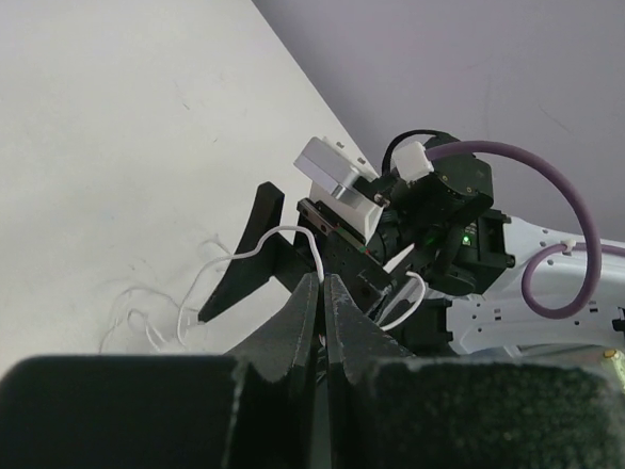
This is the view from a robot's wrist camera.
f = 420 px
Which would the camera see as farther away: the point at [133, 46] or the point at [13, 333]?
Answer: The point at [133, 46]
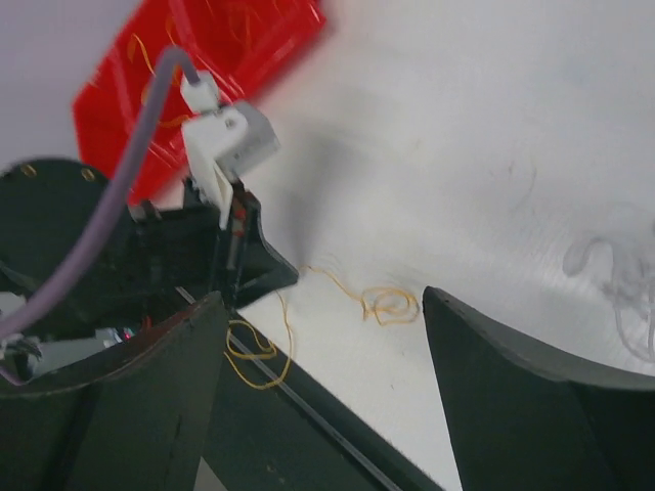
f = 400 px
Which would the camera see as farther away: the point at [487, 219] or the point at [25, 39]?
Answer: The point at [25, 39]
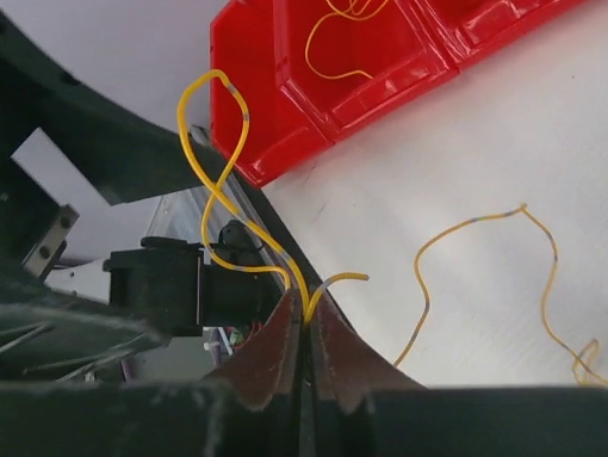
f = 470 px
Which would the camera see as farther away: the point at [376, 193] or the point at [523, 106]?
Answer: The point at [376, 193]
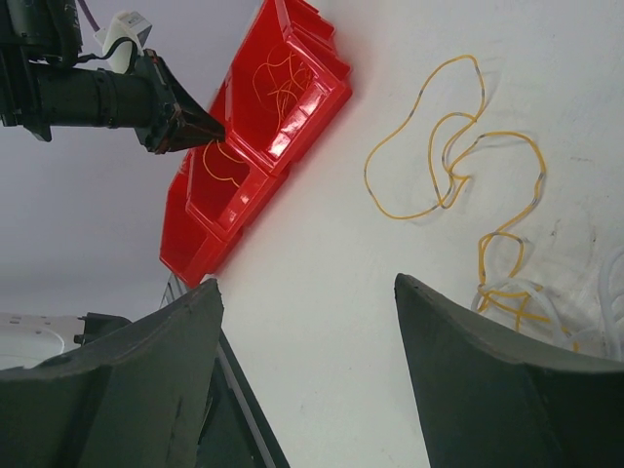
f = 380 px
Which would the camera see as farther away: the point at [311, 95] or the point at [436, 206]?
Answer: The point at [311, 95]
